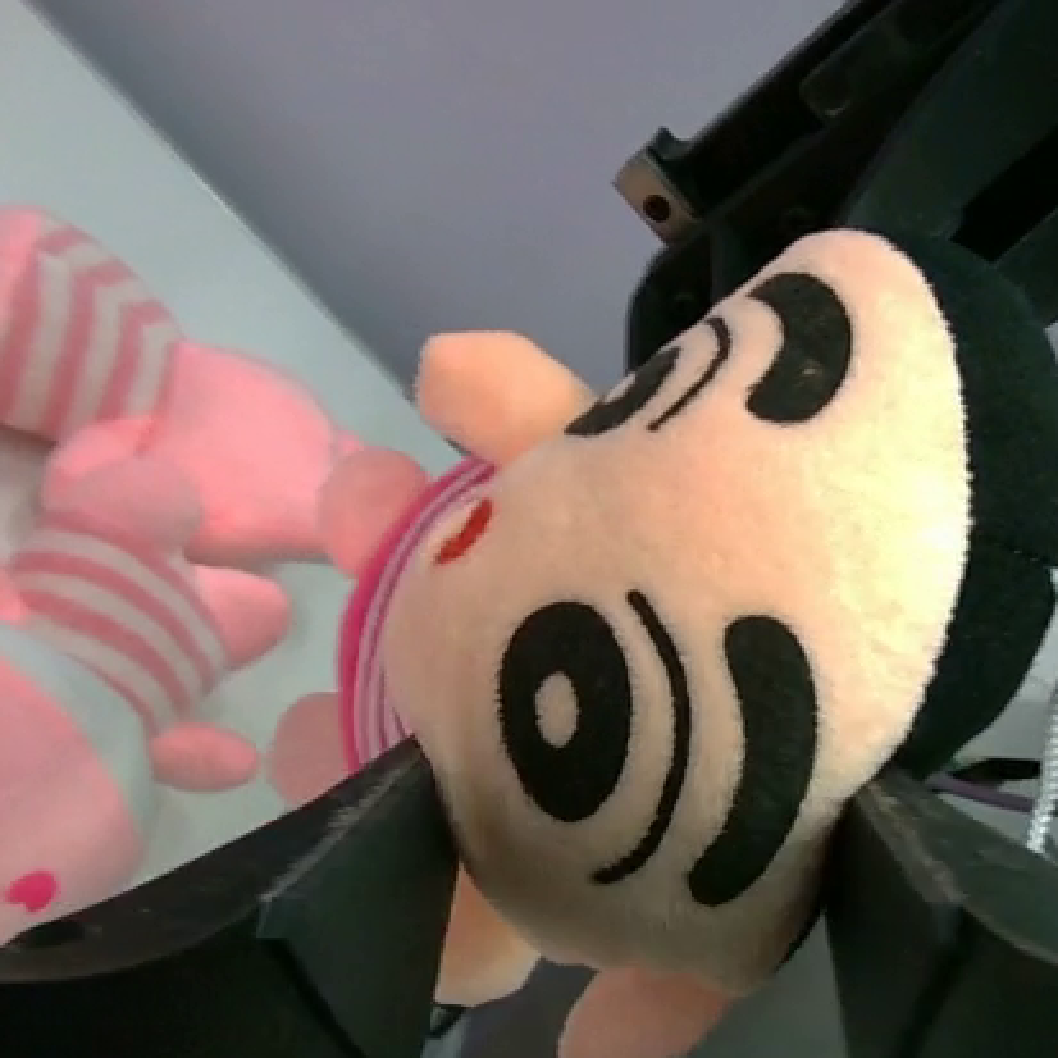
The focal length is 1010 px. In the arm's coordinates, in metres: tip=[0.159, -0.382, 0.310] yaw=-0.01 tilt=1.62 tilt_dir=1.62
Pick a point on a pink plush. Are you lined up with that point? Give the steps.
Pink plush: pixel (37, 334)
Where the gripper would land if lowered straight down: (633, 738)
Gap right in the picture ≈ -0.091 m
Gap up in the picture ≈ 0.250 m
Picture right, in the arm's axes = (cos(yaw), sin(yaw)) = (cos(-0.01), sin(-0.01)) = (1.000, -0.010)
Picture up, in the arm's axes = (-sin(yaw), cos(yaw)) = (0.010, 1.000)
Move = gap right × picture right + gap up × picture up = -0.091 × (1.000, -0.010) + 0.250 × (0.010, 1.000) = (-0.088, 0.251) m
Goal = tip + move = (0.159, -0.382) + (-0.088, 0.251) = (0.071, -0.131) m
Distance to move = √((-0.088)² + 0.251²) = 0.266 m
Lined up (within 0.02 m)? 0.266 ≥ 0.02, so no
